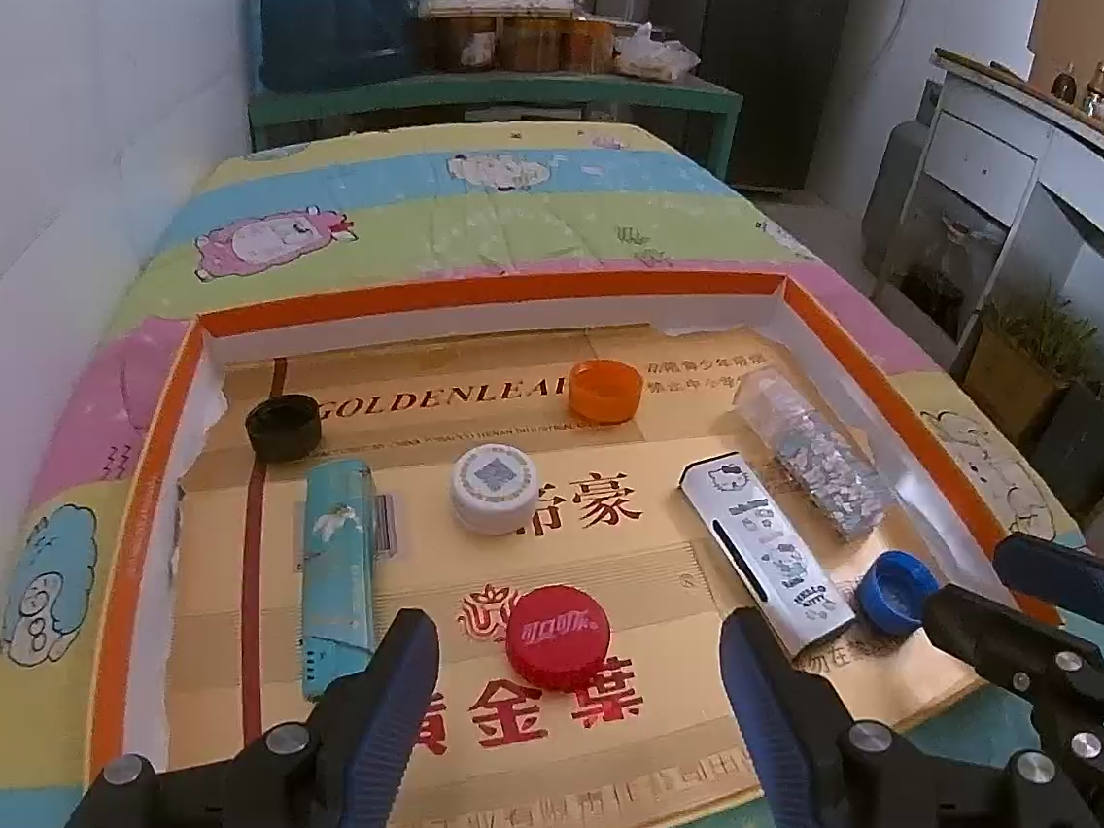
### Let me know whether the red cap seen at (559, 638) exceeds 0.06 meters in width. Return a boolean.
False

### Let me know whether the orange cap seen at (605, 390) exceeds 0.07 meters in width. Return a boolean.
False

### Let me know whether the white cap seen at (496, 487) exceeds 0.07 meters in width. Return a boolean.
False

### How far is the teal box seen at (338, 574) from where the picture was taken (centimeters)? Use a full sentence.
The distance between the lens and the teal box seen at (338, 574) is 16.4 centimeters.

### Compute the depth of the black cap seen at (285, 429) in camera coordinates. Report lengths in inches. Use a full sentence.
The distance between the lens and the black cap seen at (285, 429) is 8.0 inches.

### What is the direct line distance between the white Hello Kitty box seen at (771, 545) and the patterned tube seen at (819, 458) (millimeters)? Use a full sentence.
Measured point to point, the white Hello Kitty box seen at (771, 545) and the patterned tube seen at (819, 458) are 48 millimeters apart.

